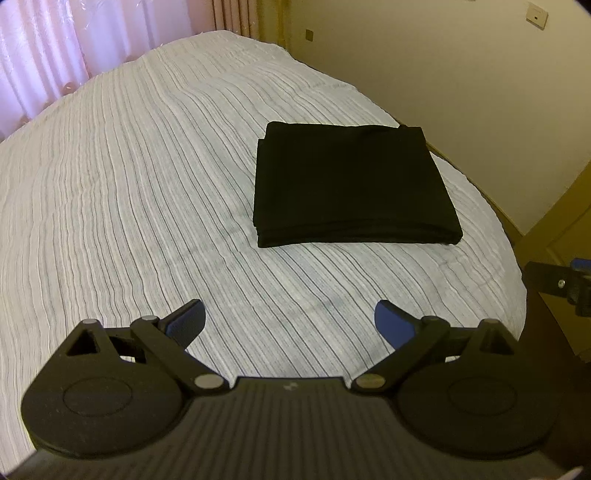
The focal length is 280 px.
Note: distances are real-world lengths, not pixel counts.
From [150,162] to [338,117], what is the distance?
416 millimetres

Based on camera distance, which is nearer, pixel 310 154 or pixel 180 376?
pixel 180 376

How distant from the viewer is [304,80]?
64.3 centimetres

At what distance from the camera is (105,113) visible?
607mm

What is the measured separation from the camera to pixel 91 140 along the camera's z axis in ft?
1.799

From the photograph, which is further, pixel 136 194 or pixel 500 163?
pixel 500 163

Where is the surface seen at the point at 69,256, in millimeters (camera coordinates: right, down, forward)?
(-419, 26, 391)

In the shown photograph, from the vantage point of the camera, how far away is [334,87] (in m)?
0.634

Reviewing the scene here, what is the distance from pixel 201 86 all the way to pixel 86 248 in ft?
1.665

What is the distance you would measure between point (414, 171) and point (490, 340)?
1.450 ft

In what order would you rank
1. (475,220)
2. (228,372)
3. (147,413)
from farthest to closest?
(475,220)
(228,372)
(147,413)

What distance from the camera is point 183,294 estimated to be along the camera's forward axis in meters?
0.375

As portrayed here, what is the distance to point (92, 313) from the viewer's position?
0.351 metres

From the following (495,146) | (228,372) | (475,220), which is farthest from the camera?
(495,146)

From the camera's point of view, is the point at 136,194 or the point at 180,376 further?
the point at 136,194

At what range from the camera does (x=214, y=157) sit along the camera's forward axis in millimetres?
495

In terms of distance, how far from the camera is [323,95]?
0.610 metres

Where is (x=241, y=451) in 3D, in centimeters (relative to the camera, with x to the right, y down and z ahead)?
(-1.0, 4.0, 4.0)

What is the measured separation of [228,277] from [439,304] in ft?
1.022

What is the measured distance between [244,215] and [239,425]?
0.404 metres

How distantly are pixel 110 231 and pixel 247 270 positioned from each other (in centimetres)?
26.7

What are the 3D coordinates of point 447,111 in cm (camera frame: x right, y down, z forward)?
(73.8, -62.7, 106.2)

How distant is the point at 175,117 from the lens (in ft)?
1.845
